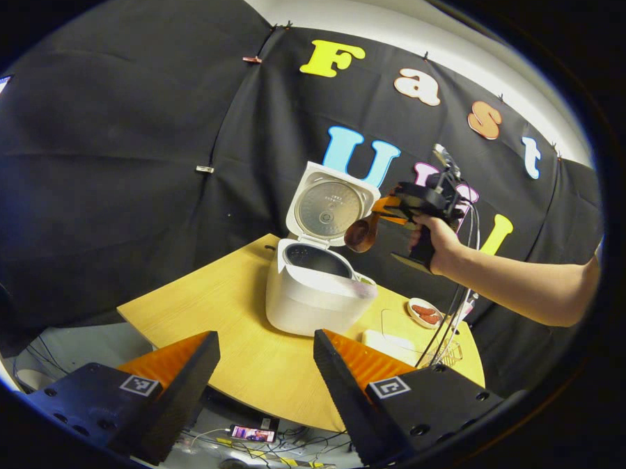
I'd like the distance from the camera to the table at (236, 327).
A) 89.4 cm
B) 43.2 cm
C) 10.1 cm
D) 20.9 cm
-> B)
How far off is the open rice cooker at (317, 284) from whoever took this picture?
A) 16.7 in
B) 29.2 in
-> A)
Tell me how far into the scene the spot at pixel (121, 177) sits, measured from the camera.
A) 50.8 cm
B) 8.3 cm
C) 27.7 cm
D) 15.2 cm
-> A)
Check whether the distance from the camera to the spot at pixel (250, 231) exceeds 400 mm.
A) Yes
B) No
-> A)
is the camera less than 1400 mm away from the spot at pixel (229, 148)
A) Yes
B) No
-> A)
